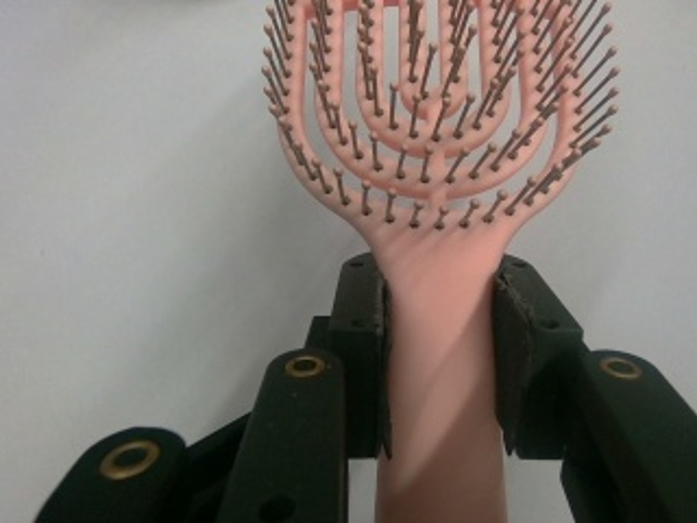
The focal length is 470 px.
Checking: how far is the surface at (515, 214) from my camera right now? The surface at (515, 214) sits about 8.3 centimeters away.
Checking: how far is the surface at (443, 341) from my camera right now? The surface at (443, 341) sits about 8.6 centimeters away.
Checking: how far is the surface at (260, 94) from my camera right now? The surface at (260, 94) sits about 20.9 centimeters away.
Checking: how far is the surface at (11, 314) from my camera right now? The surface at (11, 314) sits about 17.8 centimeters away.
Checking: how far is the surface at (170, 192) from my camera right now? The surface at (170, 192) sits about 19.3 centimeters away.
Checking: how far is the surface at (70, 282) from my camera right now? The surface at (70, 282) sits about 18.2 centimeters away.
